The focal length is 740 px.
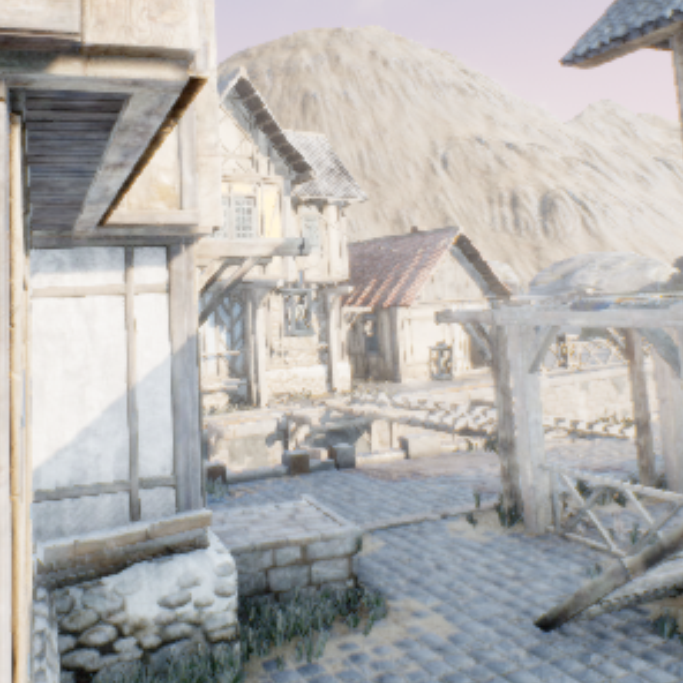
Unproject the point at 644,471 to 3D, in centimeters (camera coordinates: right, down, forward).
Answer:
(471, 189, 1279)

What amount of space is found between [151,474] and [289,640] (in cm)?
217

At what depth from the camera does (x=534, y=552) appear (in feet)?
33.4

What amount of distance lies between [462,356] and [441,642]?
24480 millimetres

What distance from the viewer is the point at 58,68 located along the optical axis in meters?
1.97

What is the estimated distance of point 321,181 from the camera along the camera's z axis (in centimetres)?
2687

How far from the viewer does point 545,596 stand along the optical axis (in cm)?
880

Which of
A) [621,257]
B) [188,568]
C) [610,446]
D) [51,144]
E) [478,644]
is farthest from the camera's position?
[621,257]

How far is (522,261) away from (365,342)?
45.9 m

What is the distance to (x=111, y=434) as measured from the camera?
696cm

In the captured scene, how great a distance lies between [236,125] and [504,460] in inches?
531

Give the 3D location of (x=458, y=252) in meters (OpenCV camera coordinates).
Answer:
(4.77, -3.97, 31.50)

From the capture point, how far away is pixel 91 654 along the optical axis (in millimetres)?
6777

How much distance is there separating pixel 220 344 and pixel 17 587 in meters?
21.2

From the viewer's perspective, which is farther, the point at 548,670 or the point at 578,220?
the point at 578,220

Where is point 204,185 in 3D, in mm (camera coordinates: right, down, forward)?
(-1304, -1483, 6684)

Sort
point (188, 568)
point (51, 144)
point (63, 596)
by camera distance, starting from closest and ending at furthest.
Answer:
point (51, 144)
point (63, 596)
point (188, 568)

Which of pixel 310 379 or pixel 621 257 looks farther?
pixel 621 257

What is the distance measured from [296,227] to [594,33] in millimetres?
18305

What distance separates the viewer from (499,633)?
26.0 ft

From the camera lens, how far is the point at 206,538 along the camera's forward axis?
24.1 feet

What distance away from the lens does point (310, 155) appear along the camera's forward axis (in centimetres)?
2778
